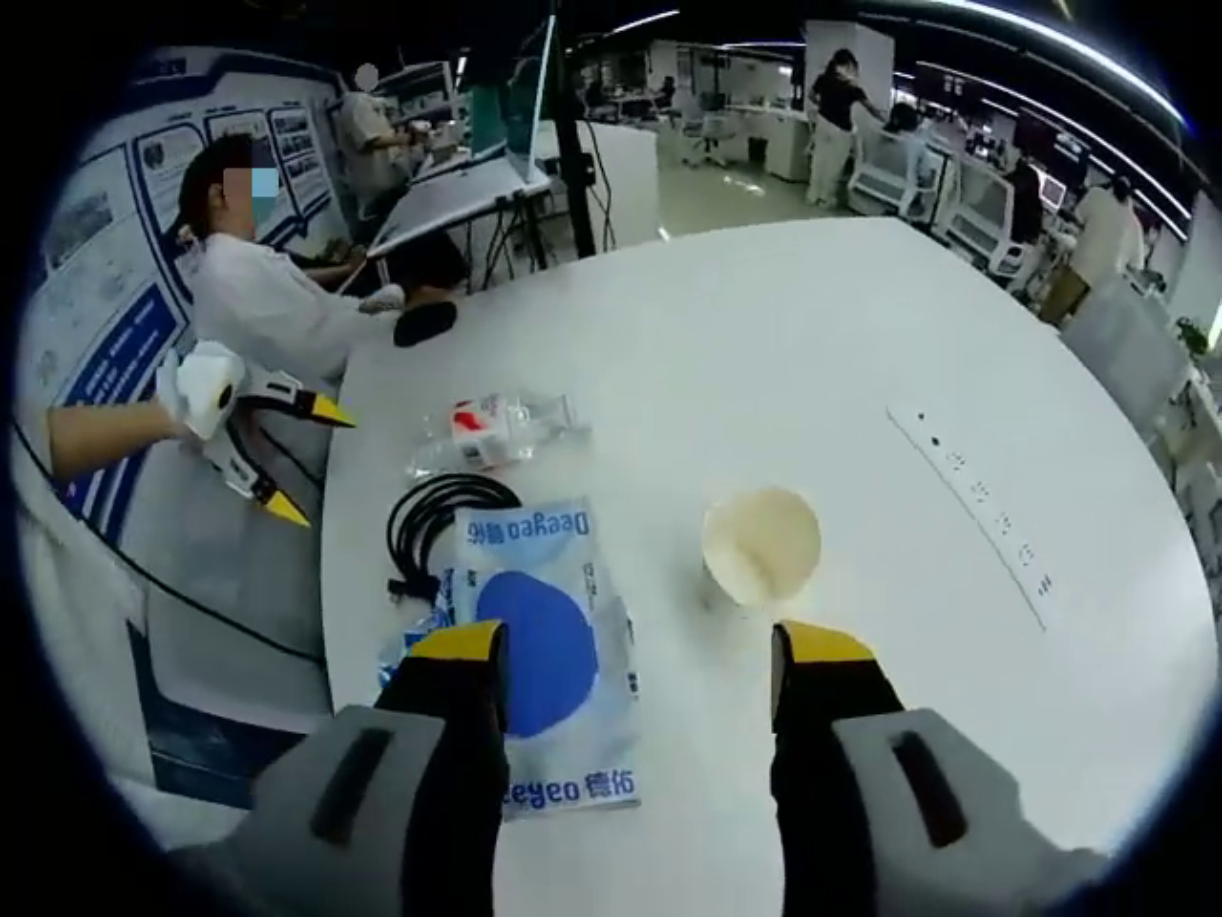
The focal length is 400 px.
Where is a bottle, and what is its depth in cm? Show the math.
Location: (493, 430)
Opposite edges: (483, 398), (499, 467)
Apparent size = √((499 - 483)² + (467 - 398)²) = 71 px
Physical size ≈ 5.9 cm
Depth = focal length · physical size / apparent size = 400 · 5.9 / 71 = 33.2 cm
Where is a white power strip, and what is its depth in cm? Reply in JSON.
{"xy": [927, 434], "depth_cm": 32.4}
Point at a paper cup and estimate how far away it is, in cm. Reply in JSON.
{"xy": [760, 543], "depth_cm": 21.2}
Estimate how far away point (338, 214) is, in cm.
265.5
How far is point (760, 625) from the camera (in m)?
0.243
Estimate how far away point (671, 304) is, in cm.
48.0
